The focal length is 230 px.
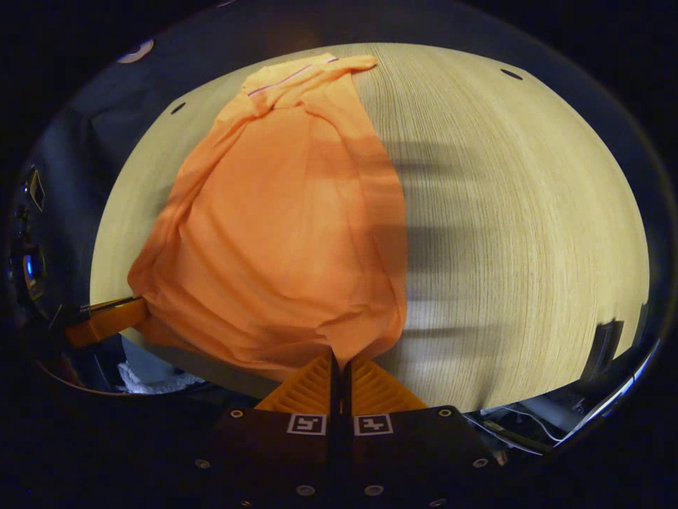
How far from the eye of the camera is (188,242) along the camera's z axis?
185 mm

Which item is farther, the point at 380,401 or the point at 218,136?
the point at 218,136

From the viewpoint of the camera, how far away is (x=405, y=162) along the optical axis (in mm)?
177

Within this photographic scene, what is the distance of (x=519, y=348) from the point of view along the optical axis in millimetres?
121

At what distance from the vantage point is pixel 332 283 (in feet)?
0.52

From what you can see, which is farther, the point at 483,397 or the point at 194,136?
the point at 194,136

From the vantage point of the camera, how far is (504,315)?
0.430 ft

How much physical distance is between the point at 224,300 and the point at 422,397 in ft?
0.58

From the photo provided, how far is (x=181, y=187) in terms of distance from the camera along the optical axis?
0.20 m

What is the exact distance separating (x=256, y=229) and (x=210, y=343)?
0.12 m

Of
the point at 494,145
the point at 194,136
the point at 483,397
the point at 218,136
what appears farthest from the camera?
the point at 194,136

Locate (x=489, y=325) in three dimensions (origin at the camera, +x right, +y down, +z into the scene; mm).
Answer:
(110, 58, 132)

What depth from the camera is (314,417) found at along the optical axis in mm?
63

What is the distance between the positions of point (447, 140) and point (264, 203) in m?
0.19

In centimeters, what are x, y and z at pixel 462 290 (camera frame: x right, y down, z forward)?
(8.8, 2.9, 14.3)

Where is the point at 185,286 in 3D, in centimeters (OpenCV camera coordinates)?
(-14.3, 3.3, 17.4)

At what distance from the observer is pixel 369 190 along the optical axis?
16.9 cm

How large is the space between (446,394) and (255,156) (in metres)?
0.30

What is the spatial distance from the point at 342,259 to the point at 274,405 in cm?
11.5

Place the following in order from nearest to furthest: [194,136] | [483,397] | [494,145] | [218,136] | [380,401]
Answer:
1. [380,401]
2. [483,397]
3. [494,145]
4. [218,136]
5. [194,136]

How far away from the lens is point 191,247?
0.600 feet

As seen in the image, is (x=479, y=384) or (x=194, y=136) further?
(x=194, y=136)

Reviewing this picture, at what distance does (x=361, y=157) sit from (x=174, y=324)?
0.24 metres
